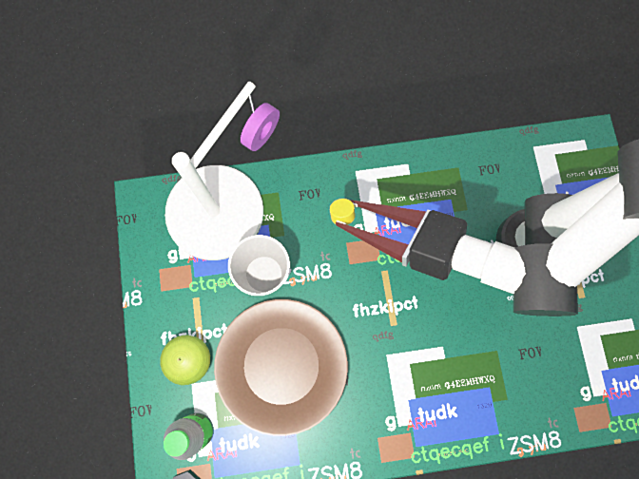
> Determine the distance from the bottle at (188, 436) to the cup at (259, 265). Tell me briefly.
I get 28.0 centimeters.
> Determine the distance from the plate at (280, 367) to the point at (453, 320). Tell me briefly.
I get 27.8 centimeters.
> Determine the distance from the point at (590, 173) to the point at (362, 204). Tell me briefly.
I get 41.6 centimeters.
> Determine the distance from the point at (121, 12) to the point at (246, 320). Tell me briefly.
I get 143.3 centimeters.
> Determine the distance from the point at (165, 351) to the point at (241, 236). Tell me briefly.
I get 21.0 centimeters.
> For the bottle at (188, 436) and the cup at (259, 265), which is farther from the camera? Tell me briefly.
Probably the cup.
